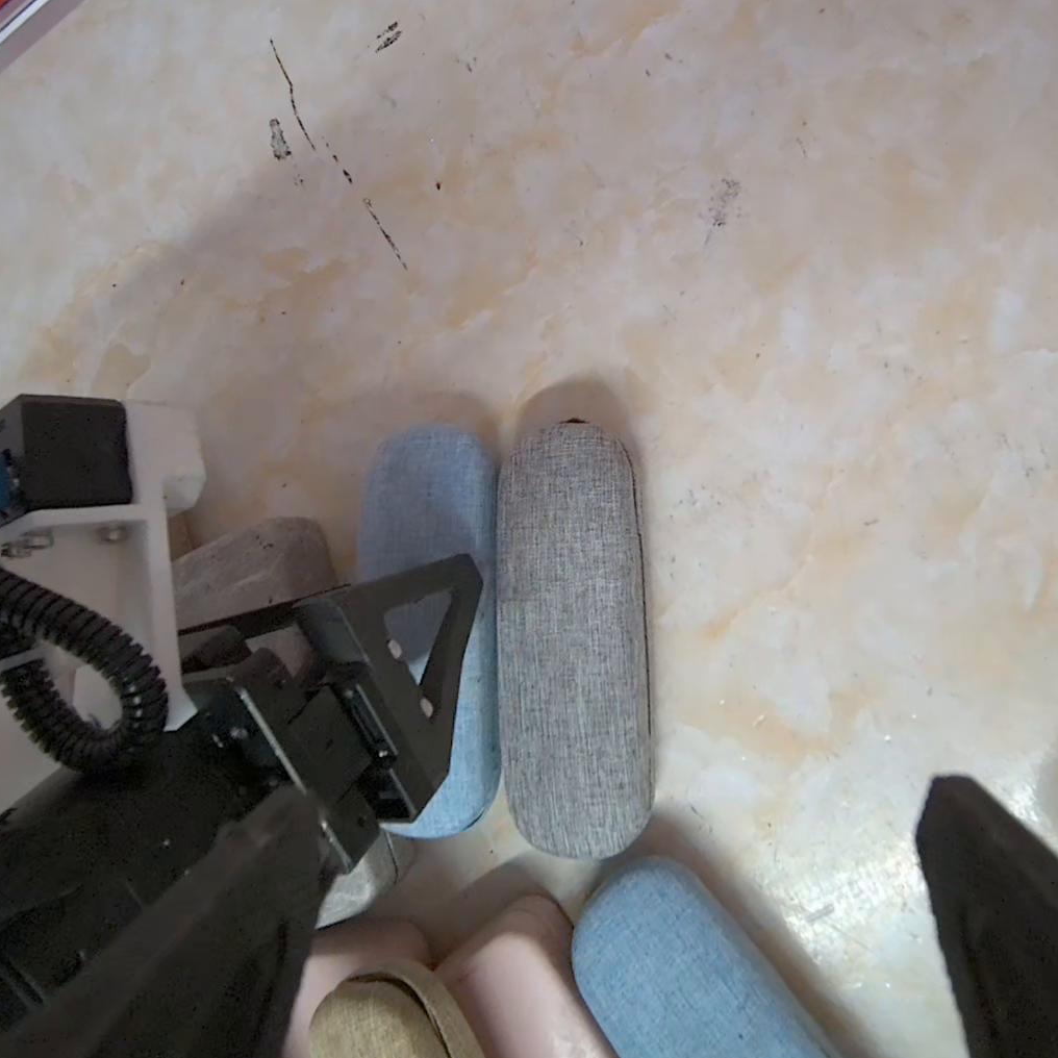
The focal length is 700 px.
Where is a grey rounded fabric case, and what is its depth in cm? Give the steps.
Pixel: (571, 550)
Endpoints: (499, 644), (645, 638)
Size in the image = √((645 - 499)² + (644 - 638)²) = 146 px
Physical size ≈ 6.0 cm
Distance from the camera = focal length · physical size / size in the image = 700 · 6.0 / 146 = 28.8 cm
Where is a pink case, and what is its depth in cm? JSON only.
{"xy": [508, 975], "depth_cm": 28.0}
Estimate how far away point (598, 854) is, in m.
0.279
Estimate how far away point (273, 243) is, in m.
0.367
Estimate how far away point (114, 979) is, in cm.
6.3
